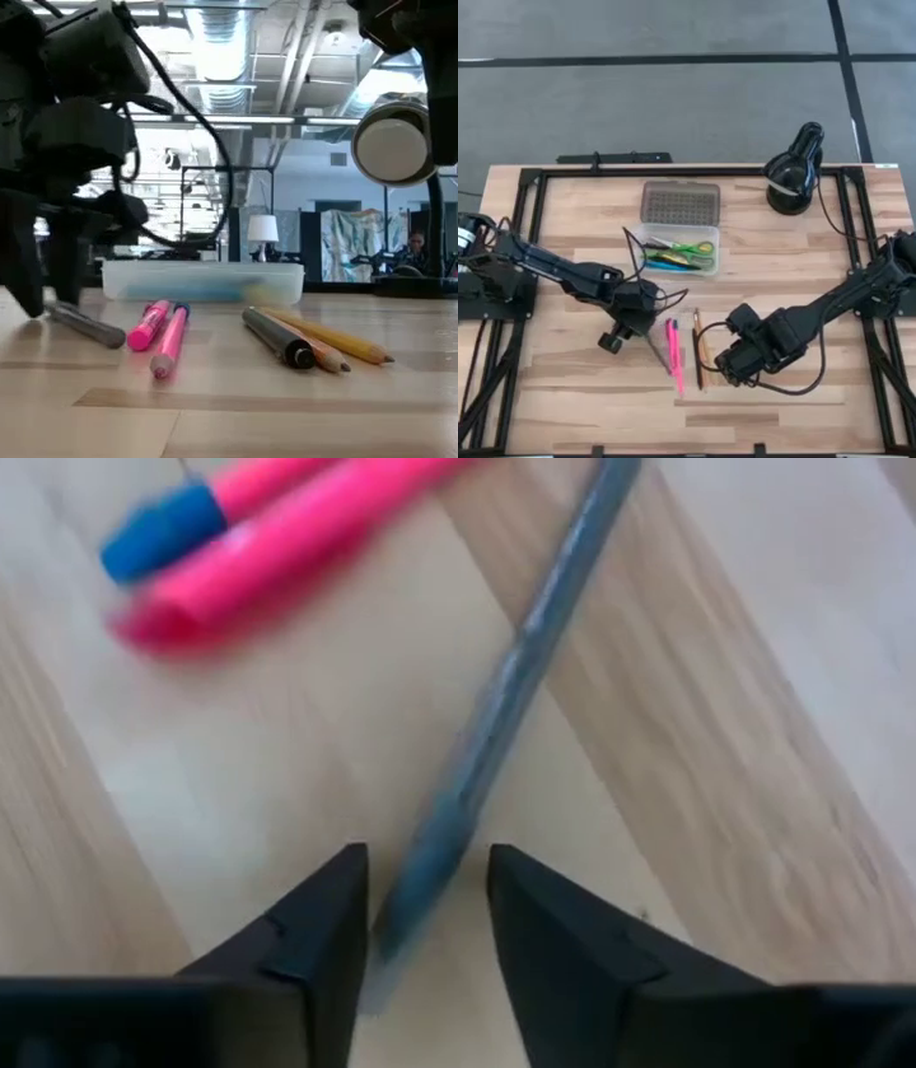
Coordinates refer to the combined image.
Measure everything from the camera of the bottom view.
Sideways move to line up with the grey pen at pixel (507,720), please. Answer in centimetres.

Close to 1.3 centimetres right.

